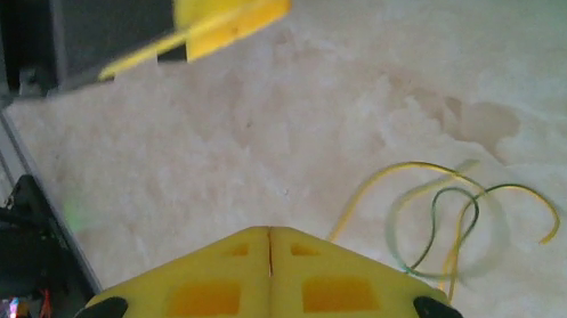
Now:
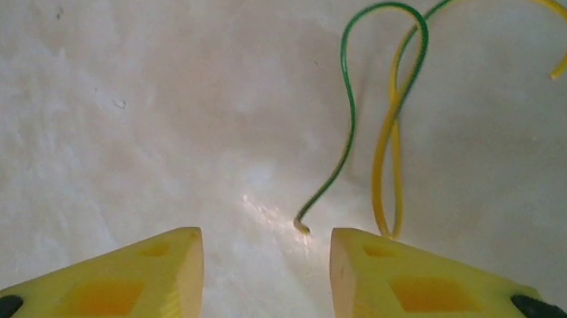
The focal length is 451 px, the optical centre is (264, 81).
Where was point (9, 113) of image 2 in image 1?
[200, 176]
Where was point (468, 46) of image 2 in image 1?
[502, 214]
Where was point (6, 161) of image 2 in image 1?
[191, 206]
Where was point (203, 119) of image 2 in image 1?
[339, 214]
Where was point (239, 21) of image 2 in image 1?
[372, 163]
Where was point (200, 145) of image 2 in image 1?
[334, 229]
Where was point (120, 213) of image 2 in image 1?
hidden
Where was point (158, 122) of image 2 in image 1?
[308, 209]
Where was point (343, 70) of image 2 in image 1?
[431, 208]
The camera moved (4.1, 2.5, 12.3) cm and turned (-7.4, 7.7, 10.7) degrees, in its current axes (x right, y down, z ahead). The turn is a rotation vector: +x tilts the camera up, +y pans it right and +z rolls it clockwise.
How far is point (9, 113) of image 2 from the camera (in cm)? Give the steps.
Match in image 1: (200, 176)
Lens distortion: small
Without the rotation = (200, 176) rotated by (7.4, -7.7, -10.7) degrees = (153, 134)
Parallax in x = 153 − 9 = 144 px
Pixels from centre = 153 − 264 = -111 px
Depth = (focal length × move right − pixels from centre × move ahead) / parallax = (451 × 4.1 − (-111) × 12.3) / 144 = (1849.1 − (-1365.3)) / 144 = 3214.4 / 144 = 22.3 cm
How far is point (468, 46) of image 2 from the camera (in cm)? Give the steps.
Match in image 1: (502, 214)
Lens distortion: small
Without the rotation = (502, 214) rotated by (7.4, -7.7, -10.7) degrees = (438, 110)
Parallax in y = 110 − 46 = 64 px
Pixels from centre = 110 − 81 = 29 px
Depth = (focal length × move down − pixels from centre × move ahead) / parallax = (451 × 2.5 − 29 × 12.3) / 64 = (1127.5 − 356.7) / 64 = 770.8 / 64 = 12.0 cm
